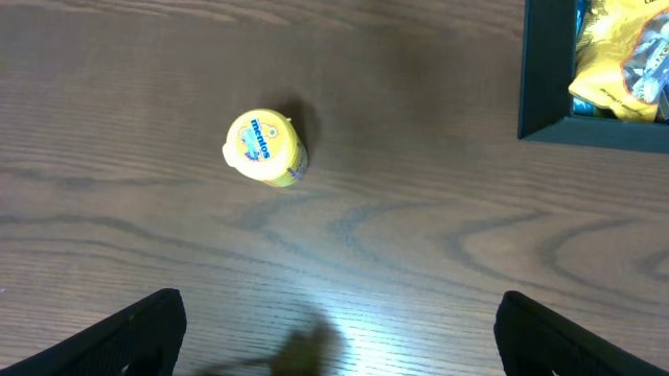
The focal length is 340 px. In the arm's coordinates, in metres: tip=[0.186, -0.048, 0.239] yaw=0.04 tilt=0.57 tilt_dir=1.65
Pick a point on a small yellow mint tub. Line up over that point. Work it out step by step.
Small yellow mint tub: at (263, 147)
Going straight down, the gripper lands at: (341, 249)
Offset right in the picture ≈ -0.060 m
Offset up in the picture ≈ 0.082 m
Picture right, in the arm's axes = (cos(yaw), sin(yaw)) = (cos(0.04), sin(0.04)) = (0.999, 0.040)
Picture up, in the arm's axes = (-sin(yaw), cos(yaw)) = (-0.040, 0.999)
Move = offset right · picture right + offset up · picture up = -0.060 · (0.999, 0.040) + 0.082 · (-0.040, 0.999) = (-0.063, 0.080) m
Goal = tip + move = (0.186, -0.048) + (-0.063, 0.080) = (0.123, 0.032) m
Length of the move = √((-0.063)² + 0.080²) = 0.102 m
Already lined up (within 0.02 m)? 0.102 ≥ 0.02, so no
